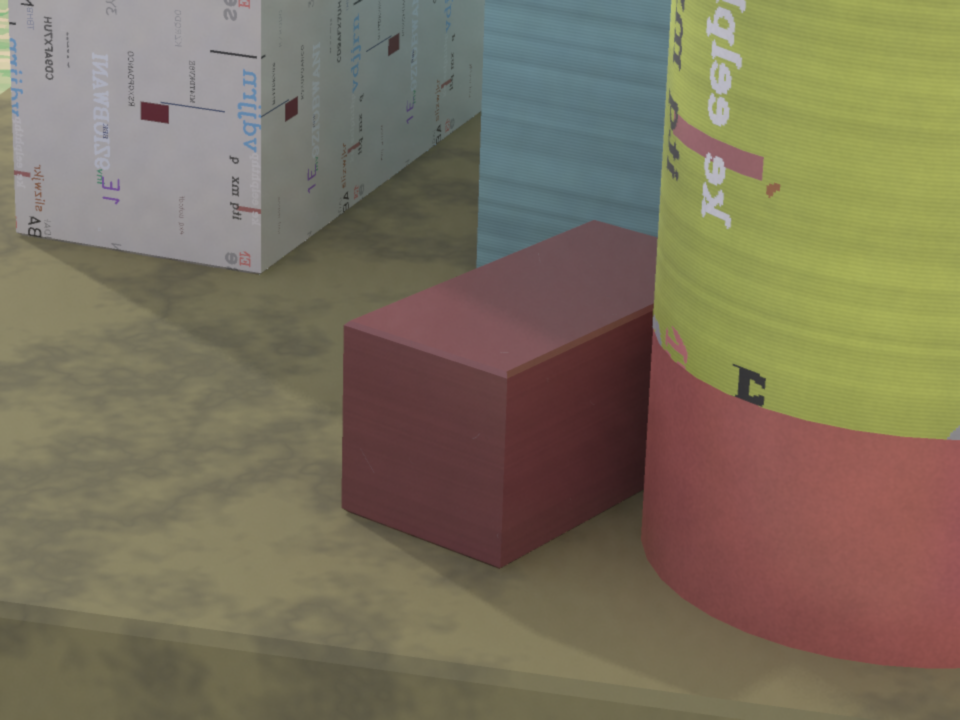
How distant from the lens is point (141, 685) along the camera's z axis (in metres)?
0.450

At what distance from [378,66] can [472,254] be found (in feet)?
0.185

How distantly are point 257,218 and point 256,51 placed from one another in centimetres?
3.7

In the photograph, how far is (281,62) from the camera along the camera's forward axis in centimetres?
58.7

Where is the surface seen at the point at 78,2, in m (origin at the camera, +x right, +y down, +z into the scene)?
(-0.086, -0.076, 0.588)

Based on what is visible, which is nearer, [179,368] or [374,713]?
[374,713]

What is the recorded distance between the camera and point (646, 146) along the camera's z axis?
565 mm

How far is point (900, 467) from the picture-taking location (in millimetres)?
428

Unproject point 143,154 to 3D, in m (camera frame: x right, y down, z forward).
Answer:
(-0.073, -0.044, 0.596)

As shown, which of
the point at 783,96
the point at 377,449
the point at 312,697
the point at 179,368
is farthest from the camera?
the point at 179,368

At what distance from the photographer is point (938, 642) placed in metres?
0.438

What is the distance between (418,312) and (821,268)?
0.281ft

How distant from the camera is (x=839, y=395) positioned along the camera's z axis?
426mm

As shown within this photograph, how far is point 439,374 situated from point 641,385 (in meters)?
0.043

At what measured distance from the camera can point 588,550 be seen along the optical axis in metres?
0.476

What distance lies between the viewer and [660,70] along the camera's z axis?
1.829 ft

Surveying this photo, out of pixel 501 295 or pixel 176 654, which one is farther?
pixel 501 295
